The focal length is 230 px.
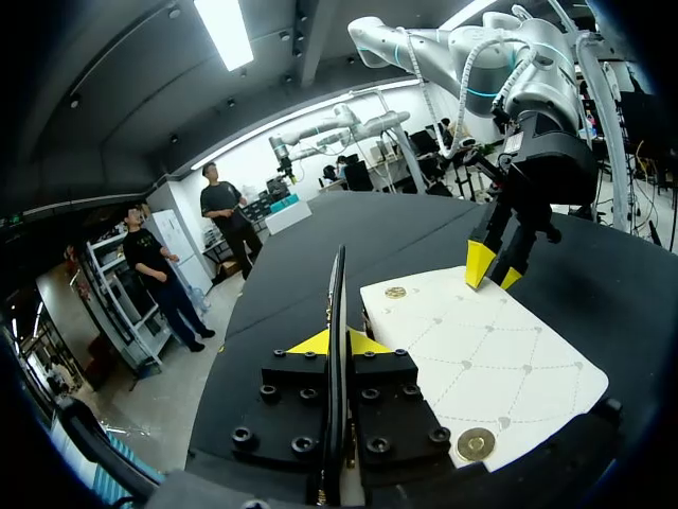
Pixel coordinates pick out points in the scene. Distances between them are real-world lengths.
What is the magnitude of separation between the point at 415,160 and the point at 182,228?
5080 millimetres

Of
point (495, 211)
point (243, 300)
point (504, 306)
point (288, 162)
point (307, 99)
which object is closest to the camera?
point (504, 306)

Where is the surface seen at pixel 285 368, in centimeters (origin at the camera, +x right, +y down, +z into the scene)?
(-1.9, 4.1, 7.1)

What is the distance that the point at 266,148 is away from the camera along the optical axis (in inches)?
192.99

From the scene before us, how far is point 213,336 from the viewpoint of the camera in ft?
7.965

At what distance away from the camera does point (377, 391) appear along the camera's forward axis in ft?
0.200

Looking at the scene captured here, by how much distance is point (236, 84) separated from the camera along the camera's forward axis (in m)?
3.410

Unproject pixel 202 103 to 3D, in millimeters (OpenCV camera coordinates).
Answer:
(-2882, -3149, 3315)

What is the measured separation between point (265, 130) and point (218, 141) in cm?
121.0

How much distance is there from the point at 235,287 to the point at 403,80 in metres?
6.839

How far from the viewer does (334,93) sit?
4711 mm

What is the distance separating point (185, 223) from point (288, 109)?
146.33 inches

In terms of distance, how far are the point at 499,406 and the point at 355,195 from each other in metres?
1.444

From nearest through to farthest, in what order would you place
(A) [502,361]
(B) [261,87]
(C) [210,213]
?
(A) [502,361] < (C) [210,213] < (B) [261,87]

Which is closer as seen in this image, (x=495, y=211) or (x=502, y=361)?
(x=502, y=361)

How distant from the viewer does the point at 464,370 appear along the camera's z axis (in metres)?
0.117

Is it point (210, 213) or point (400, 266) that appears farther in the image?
point (210, 213)

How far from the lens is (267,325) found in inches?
16.16

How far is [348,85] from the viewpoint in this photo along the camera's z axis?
466.2cm

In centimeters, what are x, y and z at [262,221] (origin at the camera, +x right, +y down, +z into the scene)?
(-179.6, -72.6, 501.6)

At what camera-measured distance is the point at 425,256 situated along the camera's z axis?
0.391 metres

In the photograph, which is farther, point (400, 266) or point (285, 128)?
point (285, 128)

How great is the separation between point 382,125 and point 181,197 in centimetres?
515.6
